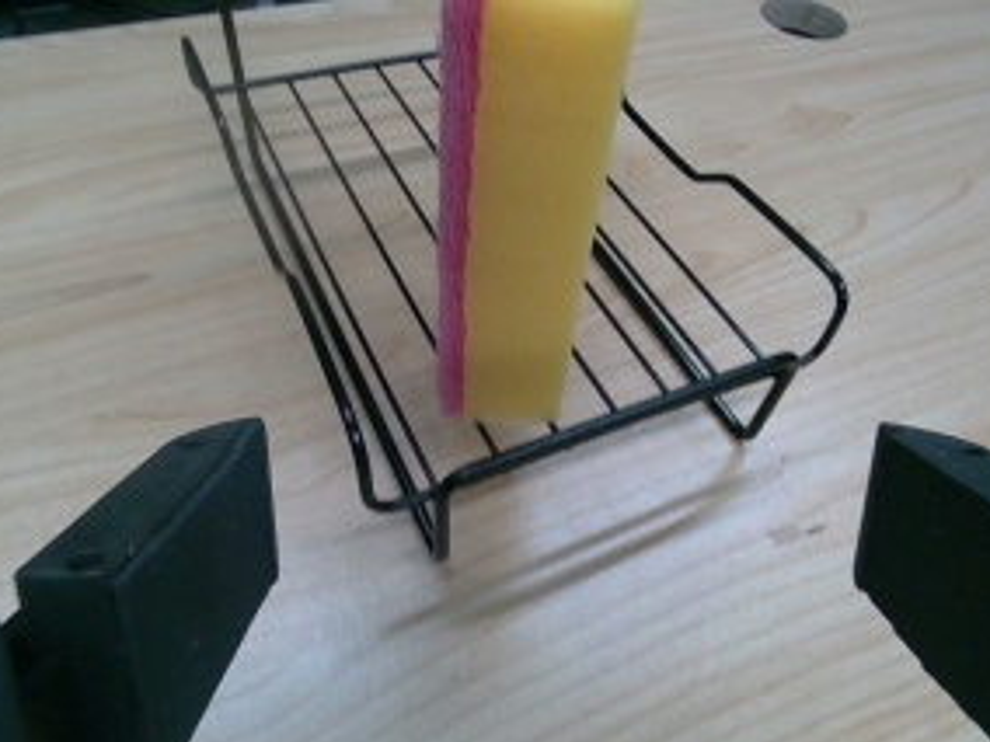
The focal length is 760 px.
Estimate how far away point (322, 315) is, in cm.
25.8
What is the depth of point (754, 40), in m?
0.404
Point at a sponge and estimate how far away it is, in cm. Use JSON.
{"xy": [535, 53], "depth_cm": 12.0}
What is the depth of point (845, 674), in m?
0.202
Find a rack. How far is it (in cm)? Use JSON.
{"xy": [329, 151], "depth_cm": 31.5}
